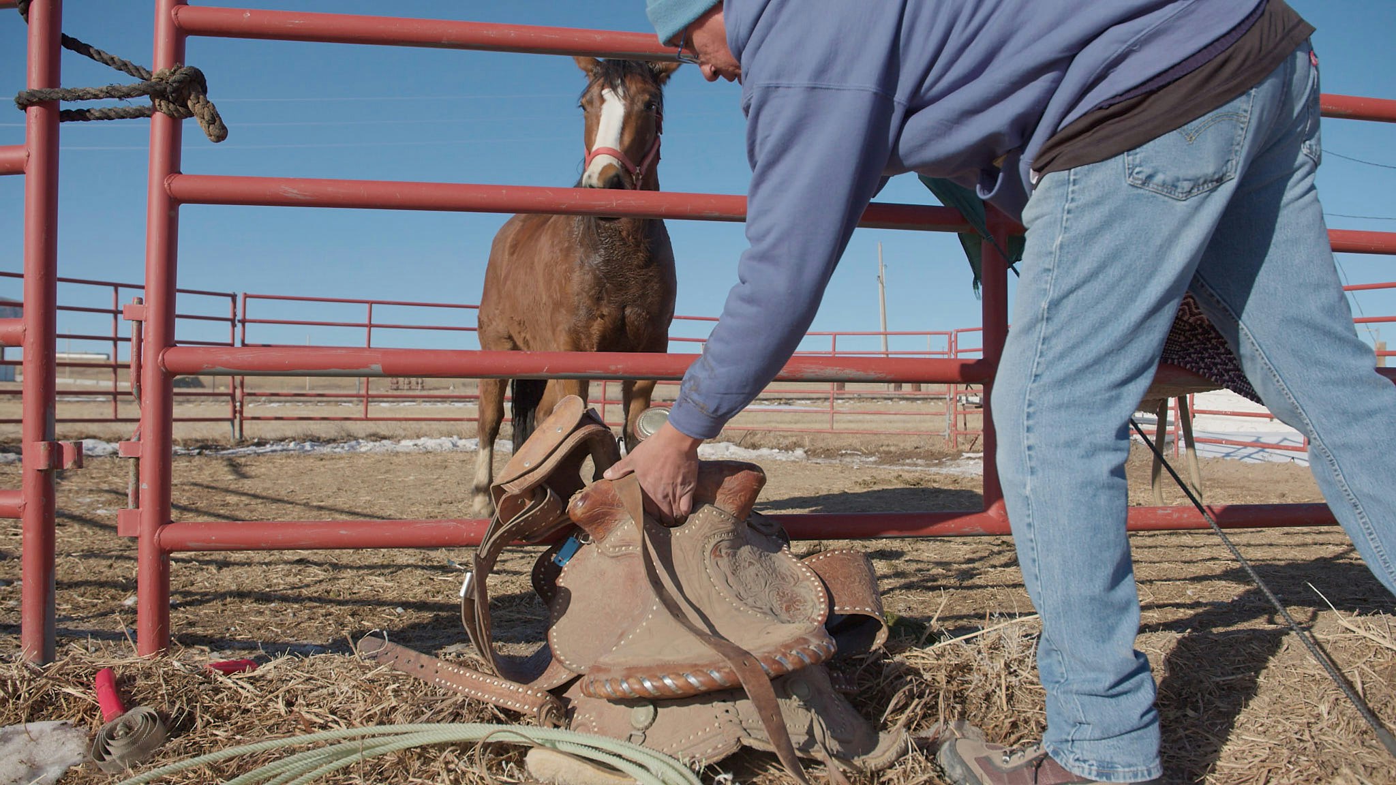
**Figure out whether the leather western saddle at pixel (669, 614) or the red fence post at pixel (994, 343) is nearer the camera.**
The leather western saddle

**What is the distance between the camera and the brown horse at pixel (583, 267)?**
373.1 cm

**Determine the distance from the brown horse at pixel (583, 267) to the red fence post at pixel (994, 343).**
207.8 cm

